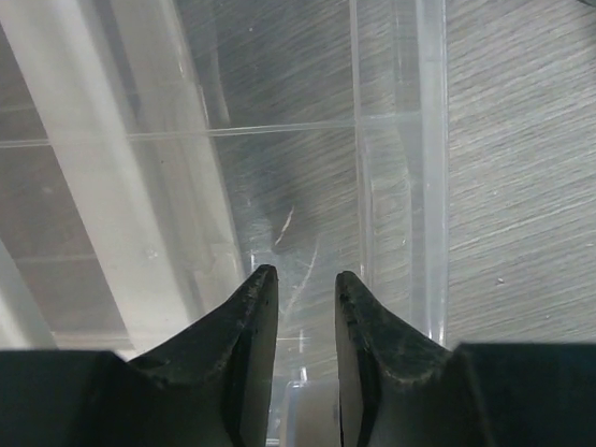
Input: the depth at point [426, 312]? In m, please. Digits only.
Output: 0.249
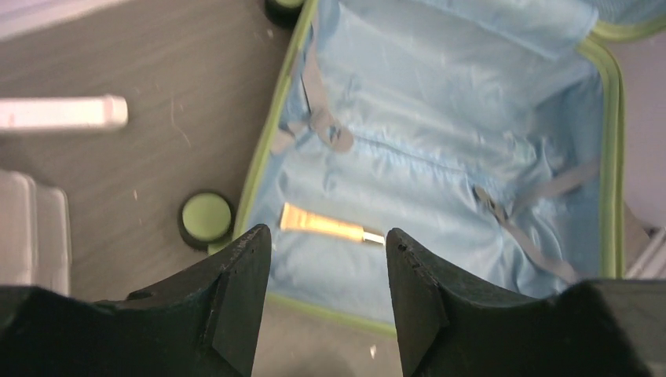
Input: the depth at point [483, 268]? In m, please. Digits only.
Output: 0.449
